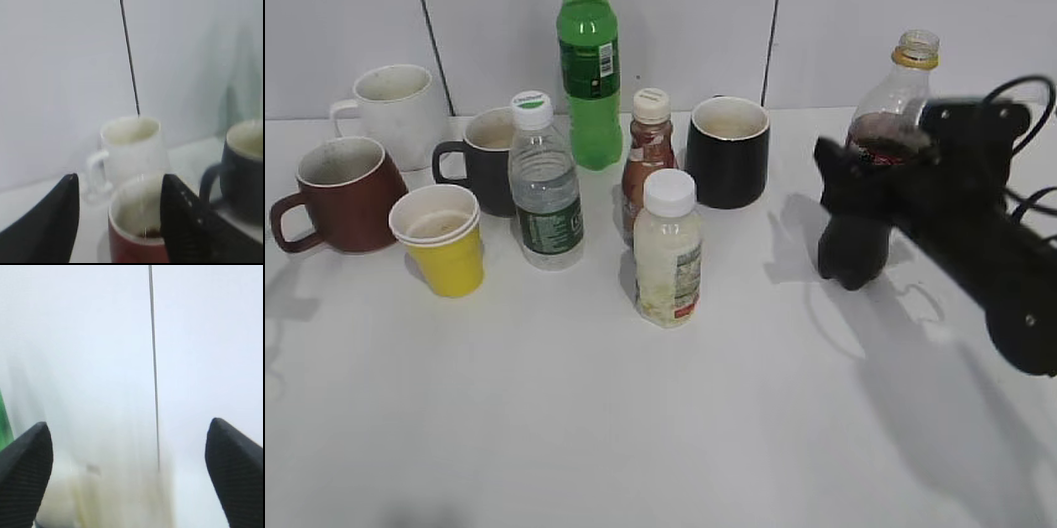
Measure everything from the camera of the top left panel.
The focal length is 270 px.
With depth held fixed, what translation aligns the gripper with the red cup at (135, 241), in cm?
1.3 right / 7.5 down
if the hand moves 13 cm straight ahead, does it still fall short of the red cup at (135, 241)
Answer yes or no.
no
